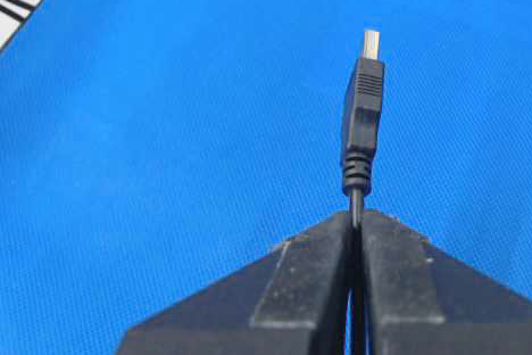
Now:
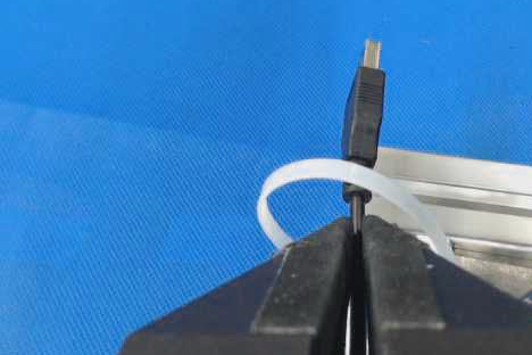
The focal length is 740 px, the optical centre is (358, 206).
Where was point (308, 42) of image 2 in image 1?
out of view
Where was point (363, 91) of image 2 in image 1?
moved
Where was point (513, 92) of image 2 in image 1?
out of view
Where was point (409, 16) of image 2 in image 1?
out of view
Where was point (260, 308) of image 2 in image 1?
on the gripper
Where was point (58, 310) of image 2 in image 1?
out of view
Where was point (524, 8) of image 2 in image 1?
out of view
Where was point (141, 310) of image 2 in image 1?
out of view
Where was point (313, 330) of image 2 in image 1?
on the gripper
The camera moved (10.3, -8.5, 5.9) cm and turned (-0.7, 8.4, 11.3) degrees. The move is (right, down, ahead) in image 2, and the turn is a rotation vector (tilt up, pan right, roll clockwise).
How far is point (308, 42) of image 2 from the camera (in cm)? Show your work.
Same point in image 1: out of view, so can't triangulate
Estimated depth ≈ 24.8 cm
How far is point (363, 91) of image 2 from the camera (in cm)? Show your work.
Same point in image 1: it moved, so can't triangulate
Estimated depth ≈ 14.9 cm
